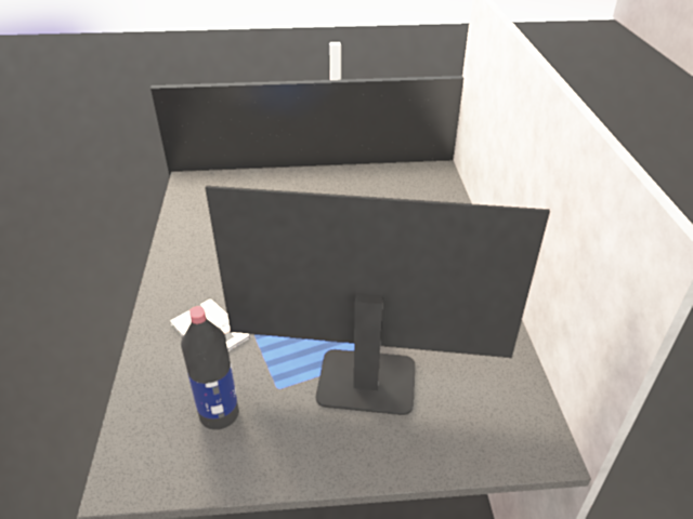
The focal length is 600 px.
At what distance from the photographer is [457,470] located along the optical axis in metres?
1.224

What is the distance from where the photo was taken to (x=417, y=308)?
122.8cm

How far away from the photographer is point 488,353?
1.284m

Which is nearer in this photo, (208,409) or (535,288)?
(208,409)

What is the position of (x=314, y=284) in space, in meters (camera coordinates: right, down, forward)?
(-0.065, 0.052, 1.221)

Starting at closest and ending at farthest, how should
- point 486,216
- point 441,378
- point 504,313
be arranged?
point 486,216
point 504,313
point 441,378

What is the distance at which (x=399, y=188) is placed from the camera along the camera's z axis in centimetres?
204.0

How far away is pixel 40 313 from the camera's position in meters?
2.606

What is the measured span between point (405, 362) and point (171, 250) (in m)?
0.790

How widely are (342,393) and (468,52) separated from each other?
46.74 inches

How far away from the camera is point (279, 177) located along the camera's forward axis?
6.864 feet

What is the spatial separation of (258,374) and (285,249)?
390mm

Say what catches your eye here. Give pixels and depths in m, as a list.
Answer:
- monitor (375, 281): 1.196 m
- bottle (209, 371): 1.179 m

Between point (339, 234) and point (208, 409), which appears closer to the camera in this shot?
point (339, 234)

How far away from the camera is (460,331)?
1254 millimetres

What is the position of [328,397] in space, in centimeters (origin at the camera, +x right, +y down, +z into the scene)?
(-4.0, 30.9, 135.2)

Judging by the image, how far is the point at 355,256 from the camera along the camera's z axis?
1.162 meters

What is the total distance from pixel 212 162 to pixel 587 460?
150.3cm
